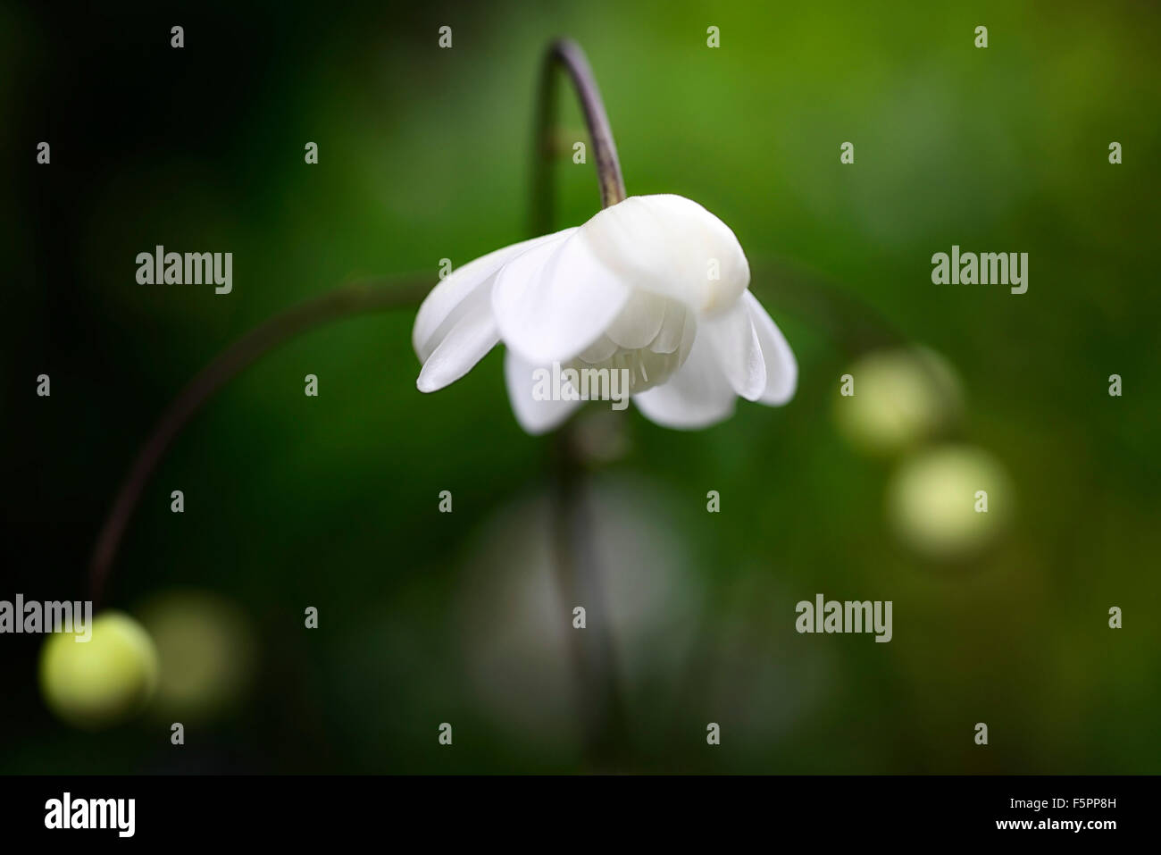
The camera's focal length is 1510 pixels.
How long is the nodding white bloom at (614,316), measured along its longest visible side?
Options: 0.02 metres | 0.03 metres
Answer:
0.03 metres
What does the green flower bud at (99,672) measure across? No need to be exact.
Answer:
0.01 metres.
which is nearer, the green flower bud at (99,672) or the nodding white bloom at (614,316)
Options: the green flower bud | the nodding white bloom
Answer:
the nodding white bloom
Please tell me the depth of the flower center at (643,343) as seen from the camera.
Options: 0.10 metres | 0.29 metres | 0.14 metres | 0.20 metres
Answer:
0.14 metres
